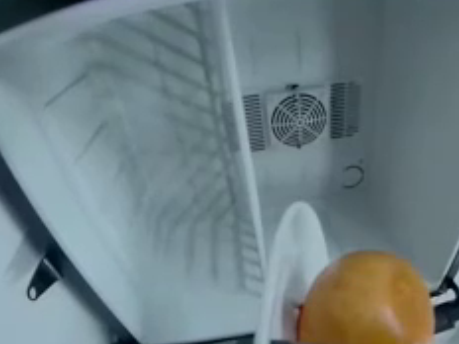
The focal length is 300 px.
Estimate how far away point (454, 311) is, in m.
0.366
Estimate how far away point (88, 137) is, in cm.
29.4
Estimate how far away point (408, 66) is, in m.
0.340
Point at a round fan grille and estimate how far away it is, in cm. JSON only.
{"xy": [297, 119], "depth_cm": 42.2}
